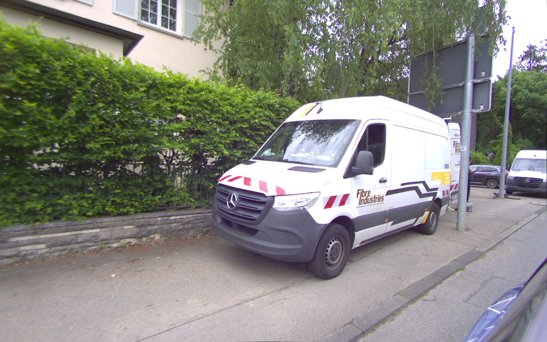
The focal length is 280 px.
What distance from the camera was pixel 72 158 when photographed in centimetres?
378

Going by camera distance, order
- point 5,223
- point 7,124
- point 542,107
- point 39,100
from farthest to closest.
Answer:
point 542,107 > point 39,100 > point 5,223 > point 7,124

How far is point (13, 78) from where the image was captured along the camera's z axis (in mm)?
3164

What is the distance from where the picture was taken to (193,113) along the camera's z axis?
4.75m

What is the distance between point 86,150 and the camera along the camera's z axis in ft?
12.9

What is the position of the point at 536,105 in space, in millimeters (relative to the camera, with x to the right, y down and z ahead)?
(37742, -8525, 39952)

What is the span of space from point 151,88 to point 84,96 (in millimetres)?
955

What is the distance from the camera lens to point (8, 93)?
11.1 ft

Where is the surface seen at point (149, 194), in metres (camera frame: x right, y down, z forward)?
(-2.02, 0.43, 4.73)

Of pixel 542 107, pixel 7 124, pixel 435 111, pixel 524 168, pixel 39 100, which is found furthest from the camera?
pixel 542 107

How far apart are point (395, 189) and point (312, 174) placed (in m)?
1.95

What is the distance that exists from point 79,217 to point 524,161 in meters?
22.2

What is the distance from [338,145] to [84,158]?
3.43 metres

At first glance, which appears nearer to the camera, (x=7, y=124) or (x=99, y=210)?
(x=7, y=124)

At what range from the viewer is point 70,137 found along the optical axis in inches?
143

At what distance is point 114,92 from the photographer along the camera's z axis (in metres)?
3.84

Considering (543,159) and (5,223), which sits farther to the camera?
(543,159)

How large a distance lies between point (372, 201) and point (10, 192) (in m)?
4.87

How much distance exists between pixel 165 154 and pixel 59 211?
74.0 inches

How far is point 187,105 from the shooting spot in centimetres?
458

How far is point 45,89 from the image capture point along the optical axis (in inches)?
144

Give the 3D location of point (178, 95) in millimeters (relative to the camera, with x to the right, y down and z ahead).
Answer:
(-1470, -1122, 4548)
